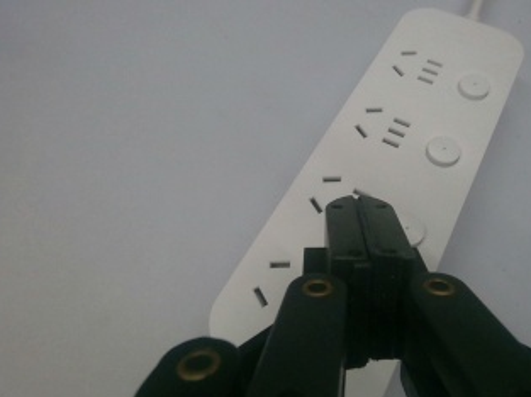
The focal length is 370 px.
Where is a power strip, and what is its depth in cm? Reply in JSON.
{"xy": [397, 153], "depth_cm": 16.0}
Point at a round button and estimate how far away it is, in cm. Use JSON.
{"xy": [443, 148], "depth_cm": 15.9}
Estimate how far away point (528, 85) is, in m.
0.217
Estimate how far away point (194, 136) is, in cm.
20.3
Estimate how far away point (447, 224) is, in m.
0.144
